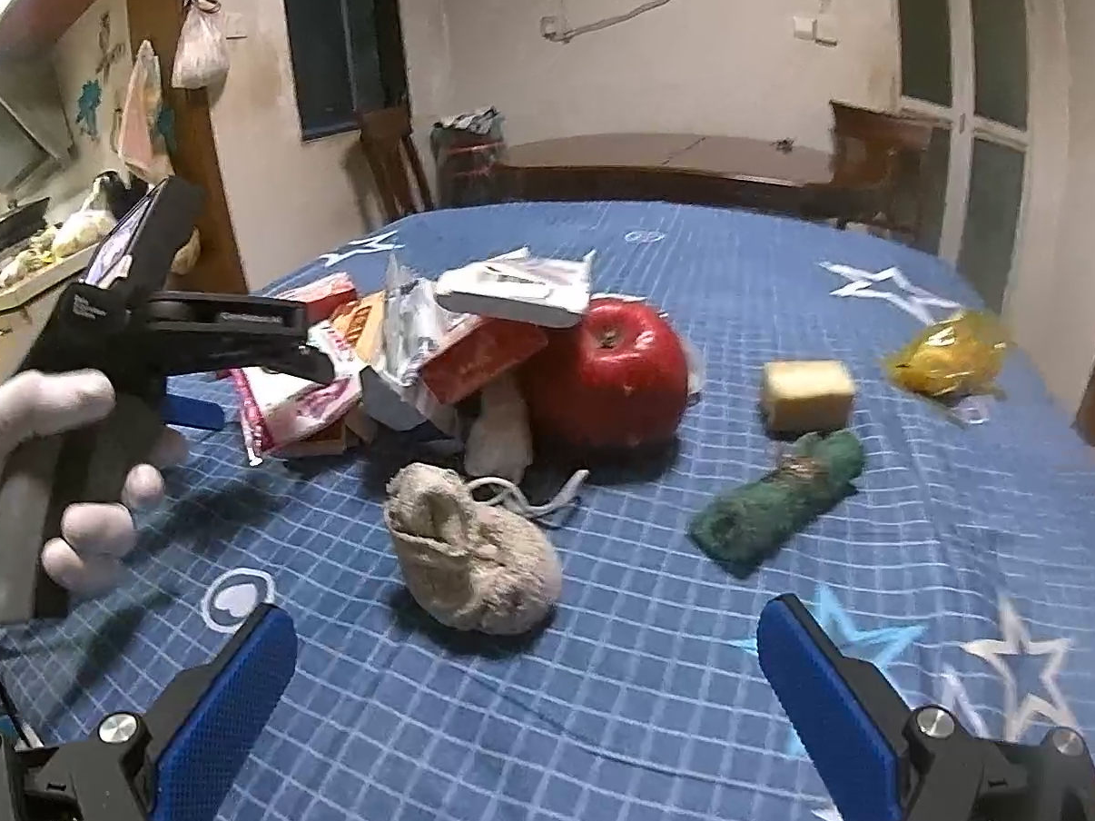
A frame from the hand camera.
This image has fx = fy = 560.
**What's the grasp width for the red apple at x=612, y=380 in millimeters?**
roughly 76 millimetres

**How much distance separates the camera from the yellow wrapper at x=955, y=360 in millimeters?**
roughly 269 millimetres

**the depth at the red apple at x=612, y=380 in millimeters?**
roughly 234 millimetres

